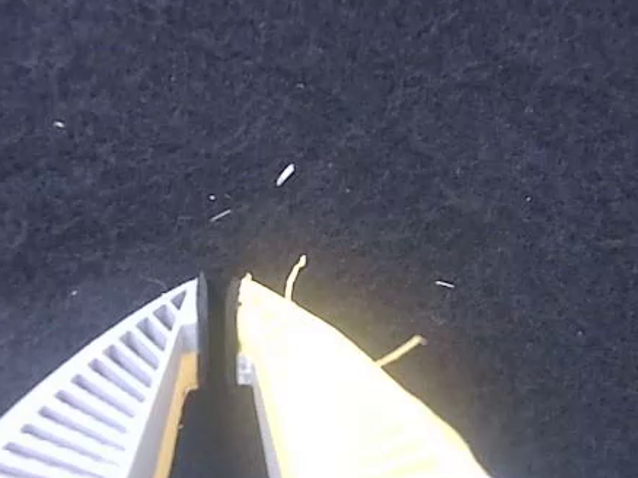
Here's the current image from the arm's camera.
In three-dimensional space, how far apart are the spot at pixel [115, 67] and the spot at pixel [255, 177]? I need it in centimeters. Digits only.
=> 3.5
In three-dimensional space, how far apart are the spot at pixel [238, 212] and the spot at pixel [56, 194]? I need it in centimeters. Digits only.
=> 3.6
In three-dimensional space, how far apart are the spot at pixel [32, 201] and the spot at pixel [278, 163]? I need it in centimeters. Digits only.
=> 4.9
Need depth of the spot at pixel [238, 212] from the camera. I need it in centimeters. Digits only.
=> 13.5
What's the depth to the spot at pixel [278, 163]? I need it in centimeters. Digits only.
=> 13.6
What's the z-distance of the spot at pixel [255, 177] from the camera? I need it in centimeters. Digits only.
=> 13.5
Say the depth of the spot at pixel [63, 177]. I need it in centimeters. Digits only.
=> 12.7
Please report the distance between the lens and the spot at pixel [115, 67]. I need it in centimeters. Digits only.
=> 12.8
